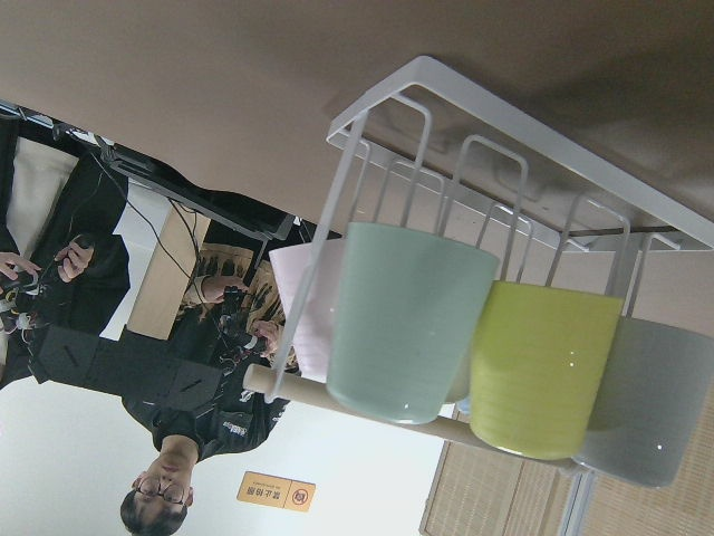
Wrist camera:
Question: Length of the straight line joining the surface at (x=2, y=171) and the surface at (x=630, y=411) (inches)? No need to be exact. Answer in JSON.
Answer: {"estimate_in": 60}

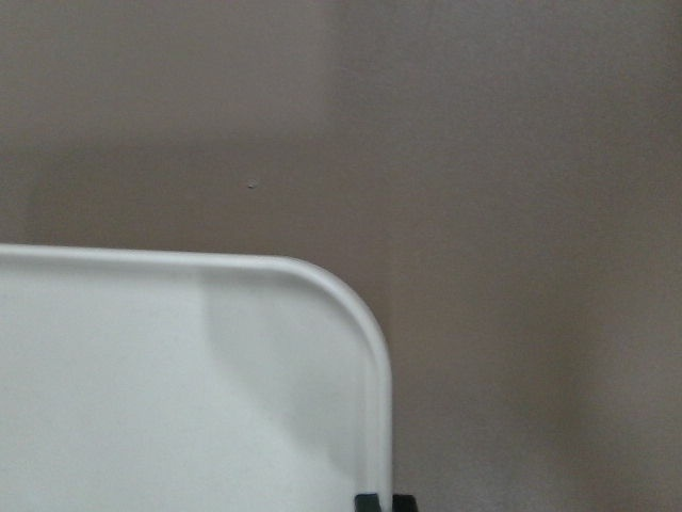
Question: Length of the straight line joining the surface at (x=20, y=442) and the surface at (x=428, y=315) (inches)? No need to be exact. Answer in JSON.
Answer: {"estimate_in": 8}

